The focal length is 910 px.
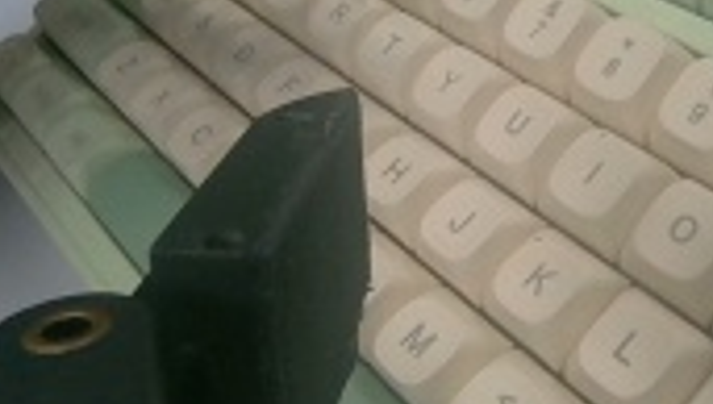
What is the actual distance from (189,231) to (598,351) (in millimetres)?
70

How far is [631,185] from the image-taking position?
136mm

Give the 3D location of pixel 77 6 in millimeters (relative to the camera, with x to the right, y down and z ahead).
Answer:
(-69, -50, 247)

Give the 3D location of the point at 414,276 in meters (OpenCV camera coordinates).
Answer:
(0.010, 0.012, 0.152)

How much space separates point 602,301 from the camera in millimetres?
131

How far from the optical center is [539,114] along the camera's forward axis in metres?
0.153

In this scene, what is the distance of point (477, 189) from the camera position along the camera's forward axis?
0.153 meters

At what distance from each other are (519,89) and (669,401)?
0.063 metres

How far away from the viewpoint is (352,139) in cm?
10.0

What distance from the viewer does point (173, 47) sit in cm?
22.2

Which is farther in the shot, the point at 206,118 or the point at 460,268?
the point at 206,118

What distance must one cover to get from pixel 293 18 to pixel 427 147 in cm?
5.5

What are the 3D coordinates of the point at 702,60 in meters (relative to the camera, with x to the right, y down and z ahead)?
(0.055, -0.023, 0.136)

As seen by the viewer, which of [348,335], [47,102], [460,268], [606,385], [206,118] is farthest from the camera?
[47,102]

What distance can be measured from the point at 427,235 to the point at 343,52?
0.053 m

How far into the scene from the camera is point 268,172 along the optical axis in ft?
0.287

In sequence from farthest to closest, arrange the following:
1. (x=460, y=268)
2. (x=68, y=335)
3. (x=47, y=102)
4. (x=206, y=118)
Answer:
(x=47, y=102)
(x=206, y=118)
(x=460, y=268)
(x=68, y=335)

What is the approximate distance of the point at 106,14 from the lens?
0.786 feet

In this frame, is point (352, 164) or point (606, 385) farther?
point (606, 385)

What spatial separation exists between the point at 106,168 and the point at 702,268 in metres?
0.132

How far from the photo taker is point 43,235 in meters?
0.255

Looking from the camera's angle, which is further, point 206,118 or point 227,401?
point 206,118
